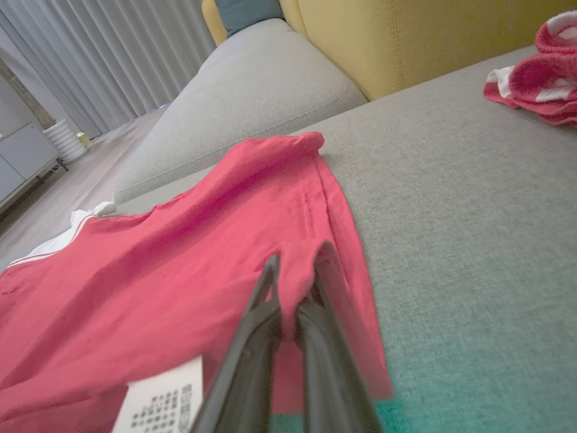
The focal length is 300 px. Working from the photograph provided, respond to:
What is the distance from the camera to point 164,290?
196 millimetres

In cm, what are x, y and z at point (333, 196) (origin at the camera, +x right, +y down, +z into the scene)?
(3.2, -1.4, 21.2)

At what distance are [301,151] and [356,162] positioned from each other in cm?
4.7

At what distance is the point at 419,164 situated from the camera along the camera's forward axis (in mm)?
212

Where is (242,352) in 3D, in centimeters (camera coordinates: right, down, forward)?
(-1.1, 3.1, 6.6)

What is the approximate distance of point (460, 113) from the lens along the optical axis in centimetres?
25.0

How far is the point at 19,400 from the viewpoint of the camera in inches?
5.00

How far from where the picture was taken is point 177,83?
3.463 m

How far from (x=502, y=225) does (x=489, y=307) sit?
50 mm

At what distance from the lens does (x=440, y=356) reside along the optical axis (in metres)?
0.117

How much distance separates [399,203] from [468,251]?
0.053m

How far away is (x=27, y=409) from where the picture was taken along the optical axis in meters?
0.123

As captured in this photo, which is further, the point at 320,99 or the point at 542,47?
the point at 320,99

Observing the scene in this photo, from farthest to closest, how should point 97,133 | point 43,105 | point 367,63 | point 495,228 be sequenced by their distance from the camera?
point 97,133 → point 43,105 → point 367,63 → point 495,228

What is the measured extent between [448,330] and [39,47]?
4474 millimetres

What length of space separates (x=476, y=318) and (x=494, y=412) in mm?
37

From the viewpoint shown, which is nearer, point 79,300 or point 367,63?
point 79,300

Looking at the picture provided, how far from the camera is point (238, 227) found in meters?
0.212

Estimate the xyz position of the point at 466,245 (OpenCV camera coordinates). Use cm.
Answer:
(9.0, 1.5, 14.9)

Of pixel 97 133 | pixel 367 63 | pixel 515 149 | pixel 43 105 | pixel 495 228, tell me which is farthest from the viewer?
pixel 97 133

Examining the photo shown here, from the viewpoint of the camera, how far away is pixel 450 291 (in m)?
0.135

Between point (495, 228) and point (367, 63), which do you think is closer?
point (495, 228)

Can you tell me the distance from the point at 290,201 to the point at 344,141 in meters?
0.104
